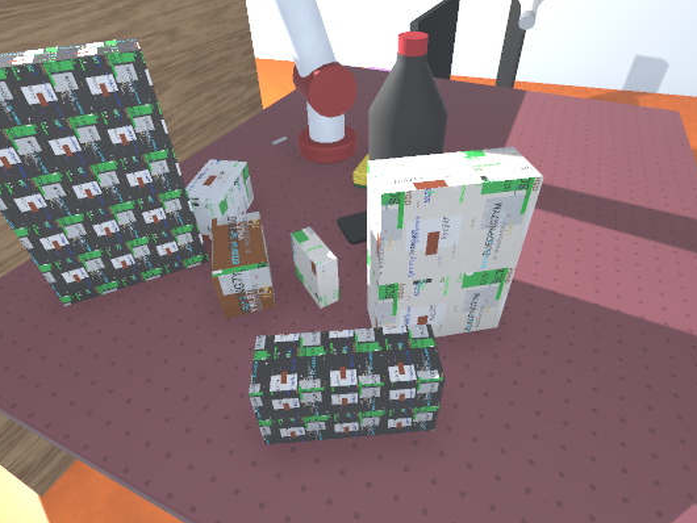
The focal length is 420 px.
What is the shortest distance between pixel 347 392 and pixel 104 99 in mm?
391

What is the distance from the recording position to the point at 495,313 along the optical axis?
1.657 feet

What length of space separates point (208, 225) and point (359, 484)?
1.395 ft

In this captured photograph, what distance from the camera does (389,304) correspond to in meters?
0.462

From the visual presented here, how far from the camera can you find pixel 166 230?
1.875 ft

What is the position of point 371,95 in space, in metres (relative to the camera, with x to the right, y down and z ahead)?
(0.063, -0.448, 1.112)

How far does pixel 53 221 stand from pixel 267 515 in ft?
1.316

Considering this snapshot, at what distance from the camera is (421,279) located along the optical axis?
17.47 inches

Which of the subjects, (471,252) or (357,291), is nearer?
(471,252)

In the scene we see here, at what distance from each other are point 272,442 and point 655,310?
50.0 cm

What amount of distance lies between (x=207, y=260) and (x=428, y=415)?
0.389 metres

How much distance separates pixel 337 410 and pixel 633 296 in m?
0.436

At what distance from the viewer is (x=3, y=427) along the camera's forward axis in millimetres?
1036

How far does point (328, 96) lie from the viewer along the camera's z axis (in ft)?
2.480

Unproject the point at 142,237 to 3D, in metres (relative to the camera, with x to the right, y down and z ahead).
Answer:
(-0.269, -0.032, 0.563)

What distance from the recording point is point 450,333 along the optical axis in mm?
517

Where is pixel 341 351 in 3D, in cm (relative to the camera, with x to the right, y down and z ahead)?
(-0.6, 8.3, 39.4)

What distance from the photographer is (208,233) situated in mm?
661

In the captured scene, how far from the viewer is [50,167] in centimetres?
46.5
